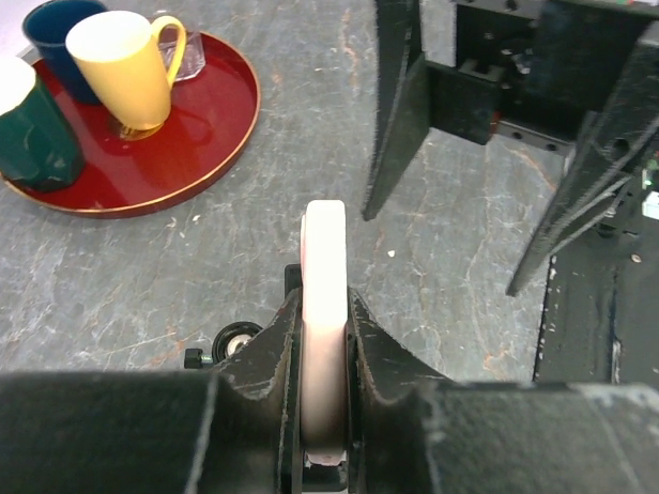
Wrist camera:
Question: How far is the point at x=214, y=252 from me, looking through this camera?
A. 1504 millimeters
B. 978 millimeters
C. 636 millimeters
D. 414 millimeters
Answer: D

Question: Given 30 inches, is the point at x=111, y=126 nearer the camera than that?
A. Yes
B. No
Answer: A

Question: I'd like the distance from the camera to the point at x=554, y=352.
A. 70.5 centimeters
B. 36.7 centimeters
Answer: B

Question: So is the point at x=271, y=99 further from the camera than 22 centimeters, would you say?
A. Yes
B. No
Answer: A

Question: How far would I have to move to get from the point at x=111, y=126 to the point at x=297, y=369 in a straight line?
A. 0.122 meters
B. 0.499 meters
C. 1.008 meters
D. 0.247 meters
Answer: B

